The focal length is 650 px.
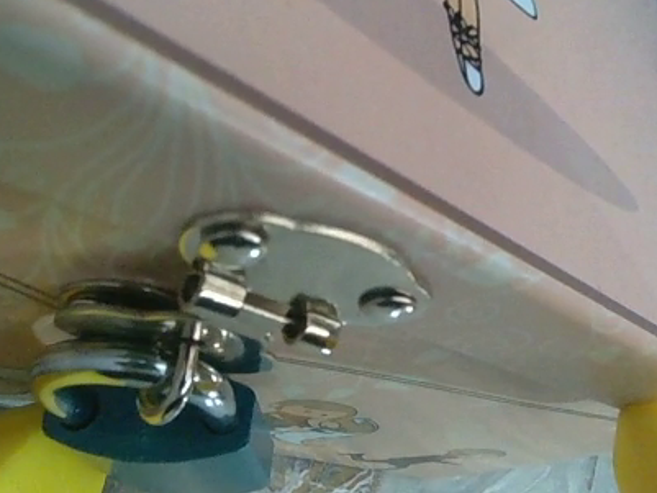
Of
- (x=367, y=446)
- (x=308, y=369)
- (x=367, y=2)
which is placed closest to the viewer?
(x=367, y=2)

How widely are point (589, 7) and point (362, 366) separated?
92mm

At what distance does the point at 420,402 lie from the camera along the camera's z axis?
9.9cm

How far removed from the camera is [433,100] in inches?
2.50

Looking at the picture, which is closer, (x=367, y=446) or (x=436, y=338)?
(x=436, y=338)

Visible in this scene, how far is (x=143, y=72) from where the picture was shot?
0.041 metres

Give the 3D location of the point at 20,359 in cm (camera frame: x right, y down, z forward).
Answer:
(-4.0, 1.5, 8.6)

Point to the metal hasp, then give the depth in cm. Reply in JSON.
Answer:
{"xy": [312, 274], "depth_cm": 6.0}

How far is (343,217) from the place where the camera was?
0.176ft

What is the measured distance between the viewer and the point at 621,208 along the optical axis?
3.48 inches

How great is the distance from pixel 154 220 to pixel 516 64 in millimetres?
55

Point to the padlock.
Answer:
(169, 428)

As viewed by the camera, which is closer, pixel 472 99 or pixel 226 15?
pixel 226 15

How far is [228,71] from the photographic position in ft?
0.146

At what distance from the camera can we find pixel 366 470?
15.7cm

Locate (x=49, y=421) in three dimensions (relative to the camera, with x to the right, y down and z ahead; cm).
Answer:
(-3.3, 2.1, 7.9)

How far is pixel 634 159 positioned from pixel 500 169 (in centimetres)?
4.9

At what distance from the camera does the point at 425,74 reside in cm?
6.5
